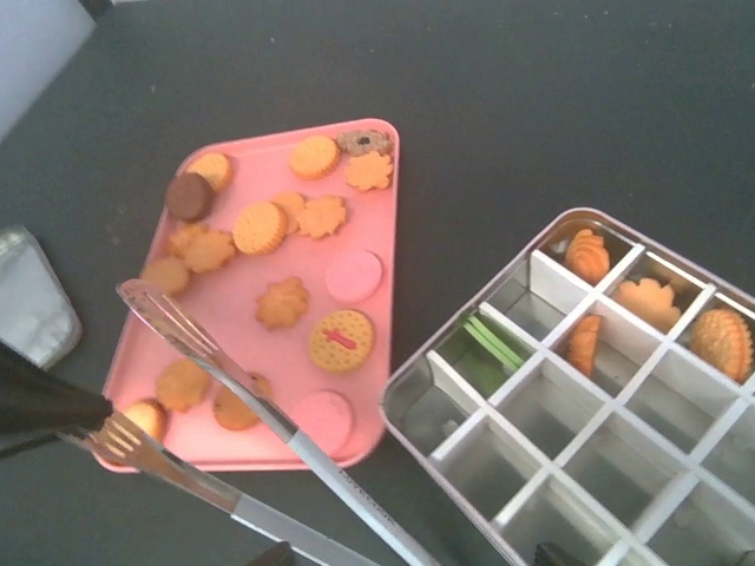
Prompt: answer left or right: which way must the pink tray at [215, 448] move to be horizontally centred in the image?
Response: right

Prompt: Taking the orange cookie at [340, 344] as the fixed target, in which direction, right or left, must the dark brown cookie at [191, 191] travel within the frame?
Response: right

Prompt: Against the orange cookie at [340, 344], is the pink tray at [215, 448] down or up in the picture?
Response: down

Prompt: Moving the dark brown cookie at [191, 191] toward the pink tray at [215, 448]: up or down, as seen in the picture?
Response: down

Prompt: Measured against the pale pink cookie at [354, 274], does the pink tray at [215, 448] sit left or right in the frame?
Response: left

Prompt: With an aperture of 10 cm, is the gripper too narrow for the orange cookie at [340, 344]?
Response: no

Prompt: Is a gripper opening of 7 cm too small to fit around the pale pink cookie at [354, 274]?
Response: no

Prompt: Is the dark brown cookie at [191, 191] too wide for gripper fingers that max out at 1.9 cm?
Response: yes

